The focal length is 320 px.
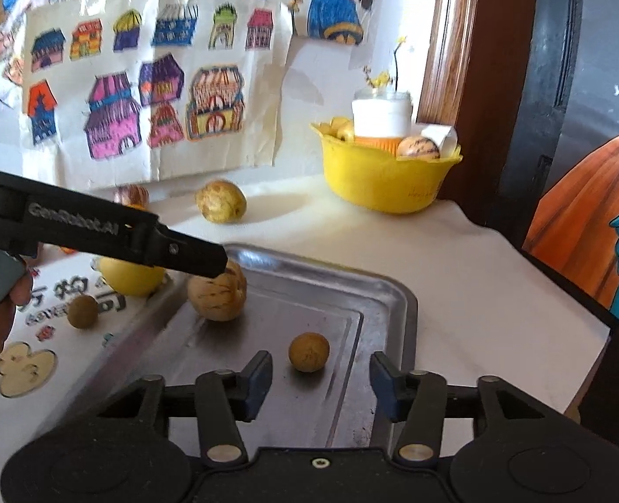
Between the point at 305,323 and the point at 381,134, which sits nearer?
the point at 305,323

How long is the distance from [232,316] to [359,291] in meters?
0.117

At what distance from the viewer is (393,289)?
280 millimetres

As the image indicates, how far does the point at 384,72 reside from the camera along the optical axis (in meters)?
0.453

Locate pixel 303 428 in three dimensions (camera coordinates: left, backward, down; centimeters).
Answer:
(0.4, -17.6, 10.5)

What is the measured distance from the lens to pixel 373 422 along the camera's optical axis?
0.596 feet

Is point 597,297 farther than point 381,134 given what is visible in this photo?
Yes

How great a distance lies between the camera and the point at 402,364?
206mm

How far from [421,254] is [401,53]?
1.173 ft

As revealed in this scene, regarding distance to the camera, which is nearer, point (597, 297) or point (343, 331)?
point (343, 331)

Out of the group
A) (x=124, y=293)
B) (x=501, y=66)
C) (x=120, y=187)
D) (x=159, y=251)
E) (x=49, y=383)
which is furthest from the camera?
(x=501, y=66)

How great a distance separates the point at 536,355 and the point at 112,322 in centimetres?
37.3

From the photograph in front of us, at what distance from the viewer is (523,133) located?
0.530 metres

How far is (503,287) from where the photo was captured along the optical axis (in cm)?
32.2

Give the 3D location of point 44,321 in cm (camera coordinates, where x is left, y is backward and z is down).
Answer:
(23.7, -21.7, 5.5)

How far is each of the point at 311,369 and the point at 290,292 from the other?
0.299ft

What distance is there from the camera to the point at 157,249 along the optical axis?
5.12 inches

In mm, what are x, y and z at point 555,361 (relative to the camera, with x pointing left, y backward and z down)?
(-230, -230, 97)

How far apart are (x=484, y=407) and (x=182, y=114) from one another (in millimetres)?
437

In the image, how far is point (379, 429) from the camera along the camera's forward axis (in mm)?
173

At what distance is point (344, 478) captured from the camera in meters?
0.047

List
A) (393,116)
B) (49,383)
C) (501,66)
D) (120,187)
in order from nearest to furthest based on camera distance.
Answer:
(49,383) < (120,187) < (393,116) < (501,66)

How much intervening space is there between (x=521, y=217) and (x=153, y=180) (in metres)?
0.681
